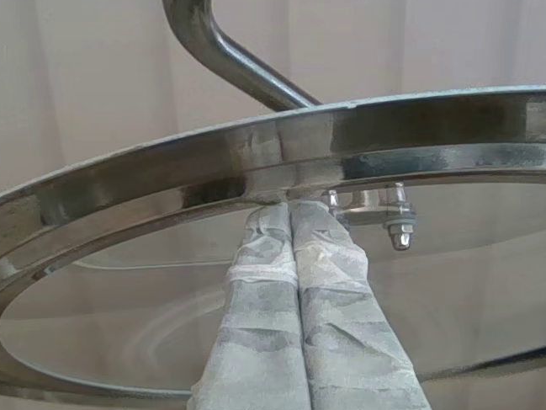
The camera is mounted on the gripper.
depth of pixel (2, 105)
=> around 33.4cm
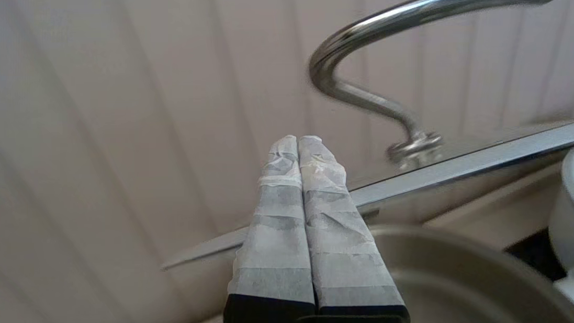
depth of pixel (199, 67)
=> around 31.8cm
